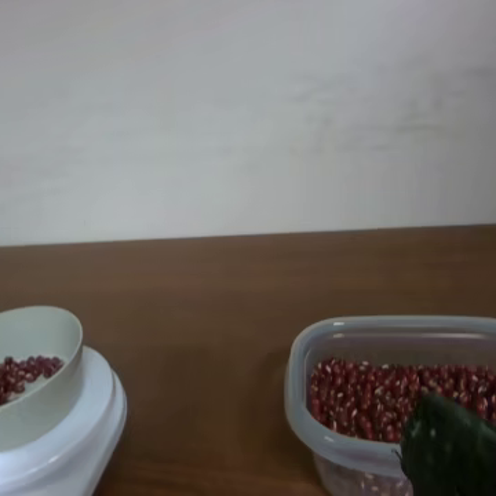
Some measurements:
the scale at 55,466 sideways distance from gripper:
3.7 inches to the left
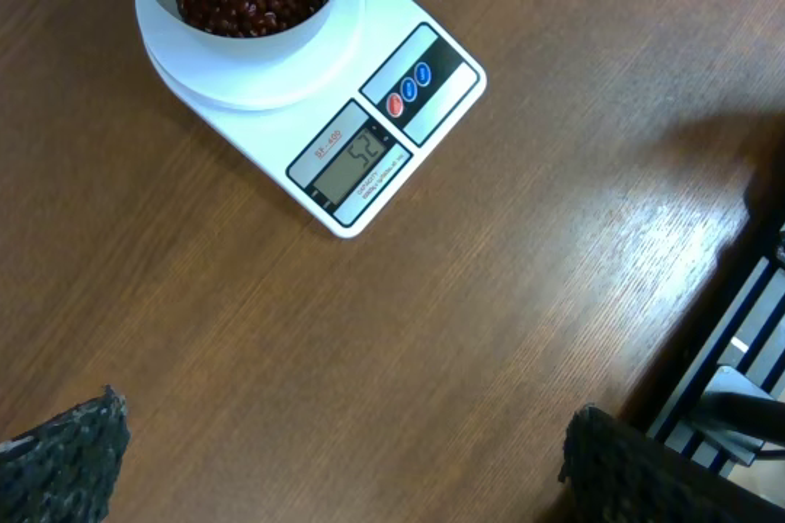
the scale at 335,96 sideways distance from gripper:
0.5 inches to the left
